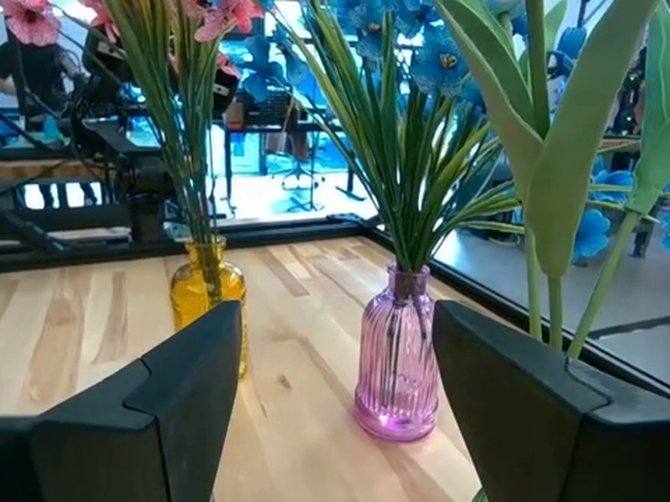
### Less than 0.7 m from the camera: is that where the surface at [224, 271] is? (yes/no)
yes

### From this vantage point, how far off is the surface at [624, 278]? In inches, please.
117 in

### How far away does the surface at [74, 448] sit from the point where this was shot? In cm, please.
4 cm

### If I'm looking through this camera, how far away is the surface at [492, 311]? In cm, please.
56 cm

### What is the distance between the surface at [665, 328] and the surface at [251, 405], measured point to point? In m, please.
2.67 m

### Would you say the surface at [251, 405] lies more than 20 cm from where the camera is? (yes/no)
yes

